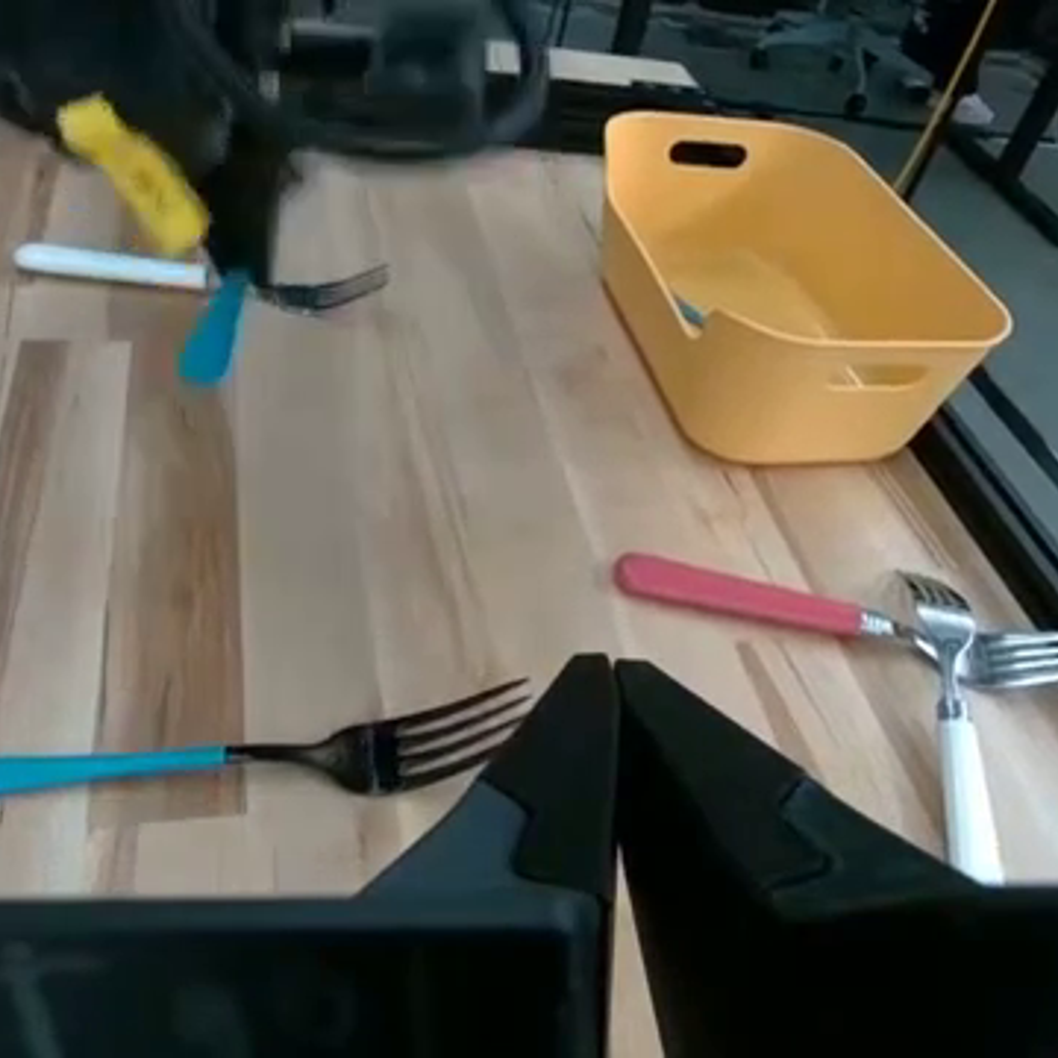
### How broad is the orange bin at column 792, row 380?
22.0 cm

